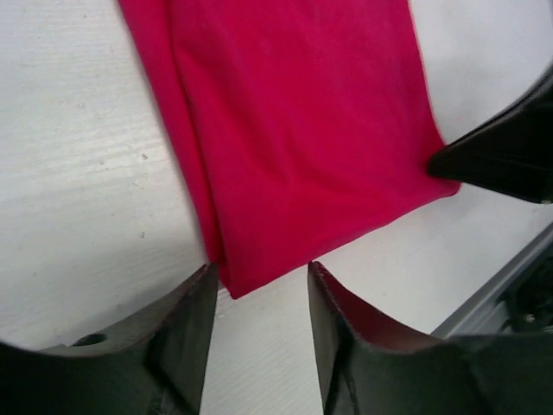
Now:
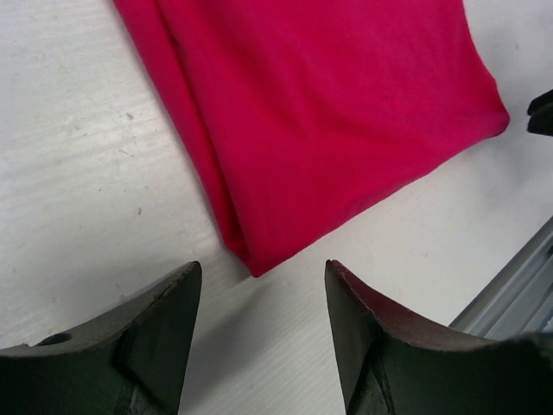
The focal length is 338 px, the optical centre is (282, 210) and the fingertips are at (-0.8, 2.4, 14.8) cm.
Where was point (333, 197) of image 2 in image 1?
[306, 238]
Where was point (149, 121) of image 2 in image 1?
[159, 161]
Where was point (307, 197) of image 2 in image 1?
[284, 236]
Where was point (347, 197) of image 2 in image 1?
[318, 239]
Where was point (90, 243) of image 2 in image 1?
[99, 258]
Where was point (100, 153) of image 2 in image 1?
[117, 184]
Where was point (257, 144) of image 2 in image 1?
[247, 188]
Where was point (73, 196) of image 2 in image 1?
[91, 218]
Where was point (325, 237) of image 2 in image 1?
[296, 270]
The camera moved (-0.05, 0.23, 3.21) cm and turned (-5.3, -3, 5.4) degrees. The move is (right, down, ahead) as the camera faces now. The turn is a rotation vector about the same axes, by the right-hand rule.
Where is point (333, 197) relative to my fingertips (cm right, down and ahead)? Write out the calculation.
Match in image 1: (306, 238)
Lens distortion: small
Corrected for the turn = (306, 238) rotated by (5.3, 3, -5.4) degrees = (325, 204)
Shift in x = 325 − 333 = -8 px, too small to triangulate
Depth ≈ 18.3 cm
Right of the camera = (x − centre x) × depth / focal length = (333 − 282) × 18.3 / 338 = 2.8 cm
Down from the camera = (y − centre y) × depth / focal length = (197 − 210) × 18.3 / 338 = -0.7 cm
From the fingertips = (right, down, depth) − fingertips = (2.8, -0.7, 18.3) − (-0.8, 2.4, 14.8) = (3.6, -3.1, 3.5) cm
If I closed now, would that point be between the fingertips? no
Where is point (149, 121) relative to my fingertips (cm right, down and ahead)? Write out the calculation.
Match in image 1: (159, 161)
Lens distortion: small
Corrected for the turn = (159, 161) rotated by (5.3, 3, -5.4) degrees = (171, 141)
Shift in x = 171 − 149 = 22 px
Pixels from centre = 171 − 282 = -111 px
Depth = (focal length × move right − pixels from centre × move ahead) / shift = (338 × (-0.05) − (-111) × 3.21) / 22 = (-16.9 − (-356.31)) / 22 = 339.41 / 22 = 15.4 cm
Right of the camera = (x − centre x) × depth / focal length = (149 − 282) × 15.4 / 338 = -6.1 cm
Down from the camera = (y − centre y) × depth / focal length = (121 − 210) × 15.4 / 338 = -4.1 cm
From the fingertips = (right, down, depth) − fingertips = (-6.1, -4.1, 15.4) − (-0.8, 2.4, 14.8) = (-5.3, -6.5, 0.6) cm
If I closed now, would that point be between the fingertips? no
